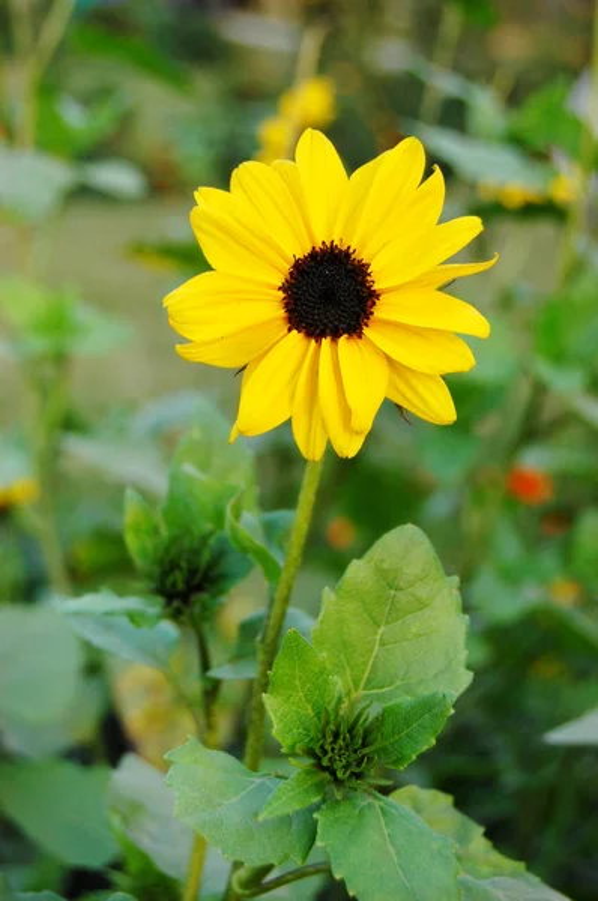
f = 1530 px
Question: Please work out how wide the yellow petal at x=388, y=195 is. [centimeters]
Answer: 0.9 centimetres

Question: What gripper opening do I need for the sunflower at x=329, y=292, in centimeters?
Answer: 6.7 centimetres

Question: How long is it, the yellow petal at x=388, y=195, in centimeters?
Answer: 2.7 centimetres

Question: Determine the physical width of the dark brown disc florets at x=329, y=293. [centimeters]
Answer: 2.0 centimetres

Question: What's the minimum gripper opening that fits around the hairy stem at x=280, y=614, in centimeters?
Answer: 0.3 centimetres

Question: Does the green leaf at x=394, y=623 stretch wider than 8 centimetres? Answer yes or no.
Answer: no

